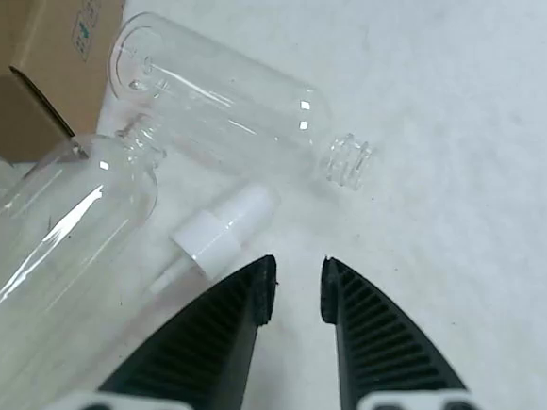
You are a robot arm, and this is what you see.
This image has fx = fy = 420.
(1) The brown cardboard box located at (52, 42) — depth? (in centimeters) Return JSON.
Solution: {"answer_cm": 16.2}
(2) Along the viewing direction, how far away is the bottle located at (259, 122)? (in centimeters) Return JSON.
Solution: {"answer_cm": 20.5}
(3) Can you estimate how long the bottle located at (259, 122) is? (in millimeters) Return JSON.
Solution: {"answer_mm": 140}
